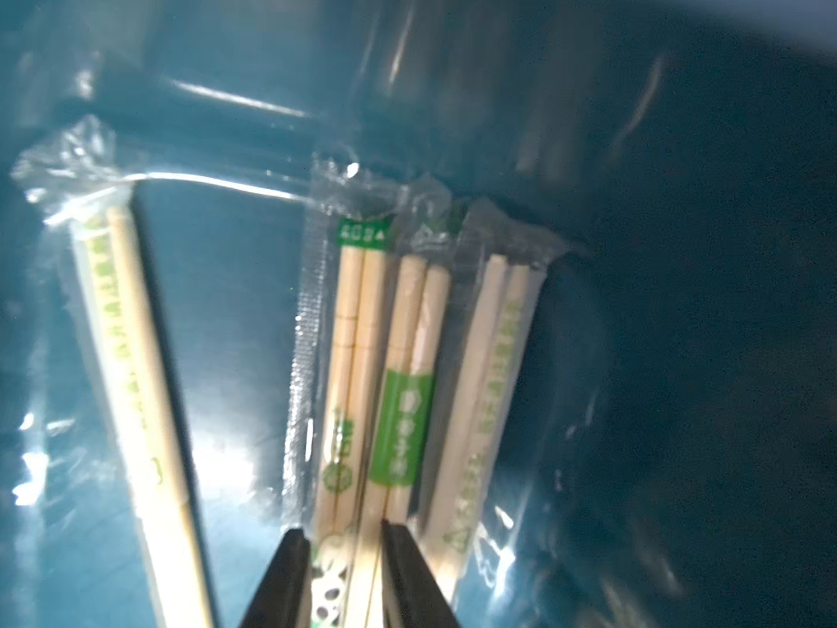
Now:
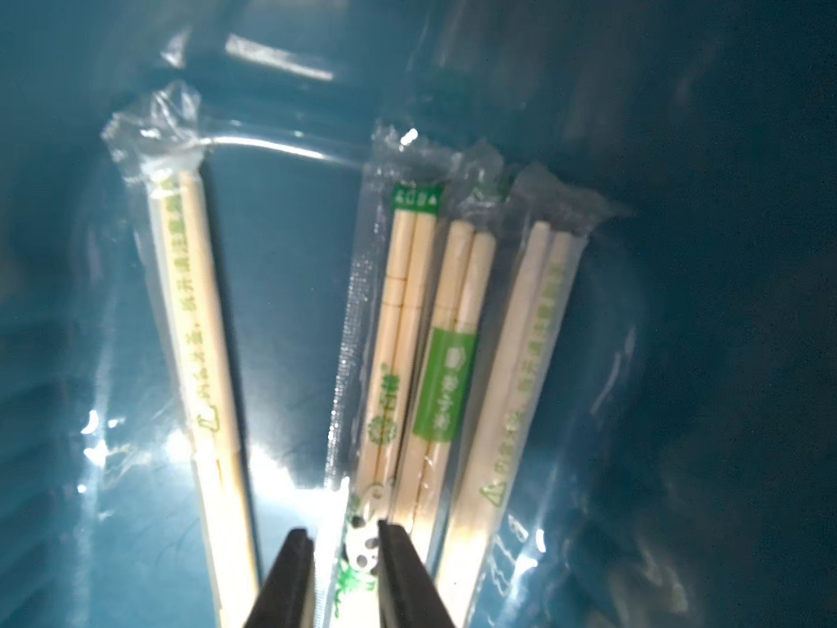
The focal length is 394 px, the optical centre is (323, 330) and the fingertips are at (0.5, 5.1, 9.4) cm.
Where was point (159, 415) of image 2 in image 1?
[99, 464]
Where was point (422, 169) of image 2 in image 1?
[368, 203]
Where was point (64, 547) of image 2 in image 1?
[2, 609]
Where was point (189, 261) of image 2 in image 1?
[120, 305]
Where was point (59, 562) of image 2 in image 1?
out of view
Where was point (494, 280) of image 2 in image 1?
[450, 317]
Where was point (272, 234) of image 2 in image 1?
[213, 272]
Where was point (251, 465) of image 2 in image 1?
[202, 513]
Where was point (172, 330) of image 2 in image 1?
[105, 379]
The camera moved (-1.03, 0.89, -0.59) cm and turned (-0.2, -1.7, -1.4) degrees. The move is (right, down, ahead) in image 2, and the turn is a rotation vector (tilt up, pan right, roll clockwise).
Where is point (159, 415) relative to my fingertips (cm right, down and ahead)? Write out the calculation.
Same point in image 1: (99, 464)
Lens distortion: small
Corrected for the turn = (99, 464) rotated by (0.2, 1.7, 1.4) degrees = (111, 455)
Disparity in x = 111 - 159 = -48 px
Pixels from centre = 111 - 323 = -212 px
Depth = (focal length * move right - pixels from centre * move ahead) / disparity = (394 * (-1.03) - (-212) * (-0.59)) / (-48) = (-405.82 - 125.08) / (-48) = -530.9 / (-48) = 11.1 cm
Right of the camera ≈ -4.7 cm
Down from the camera ≈ 2.2 cm
Offset = (right, down, depth) - fingertips = (-4.7, 2.2, 11.1) - (0.5, 5.1, 9.4) = (-5.2, -2.9, 1.7) cm
Is that point where the fingertips would close? no
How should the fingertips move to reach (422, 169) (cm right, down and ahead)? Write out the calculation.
Same point in image 1: (368, 203)
Lens distortion: small
Corrected for the turn = (368, 203) rotated by (0.2, 1.7, 1.4) degrees = (383, 202)
Disparity in x = 383 - 422 = -39 px
Pixels from centre = 383 - 323 = 60 px
Depth = (focal length * move right - pixels from centre * move ahead) / disparity = (394 * (-1.03) - 60 * (-0.59)) / (-39) = (-405.82 - (-35.4)) / (-39) = -370.42 / (-39) = 9.5 cm
Right of the camera ≈ 2.4 cm
Down from the camera ≈ -3.6 cm
Offset = (right, down, depth) - fingertips = (2.4, -3.6, 9.5) - (0.5, 5.1, 9.4) = (1.9, -8.7, 0.1) cm
Is that point where the fingertips would close? no
